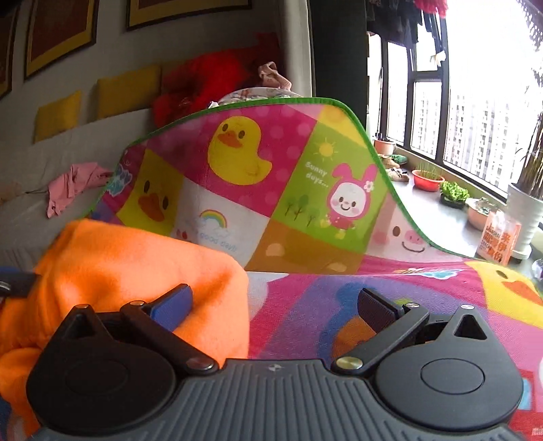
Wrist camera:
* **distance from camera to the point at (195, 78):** 80.4 cm
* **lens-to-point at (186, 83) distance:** 84.1 cm
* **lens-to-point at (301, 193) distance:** 44.9 cm
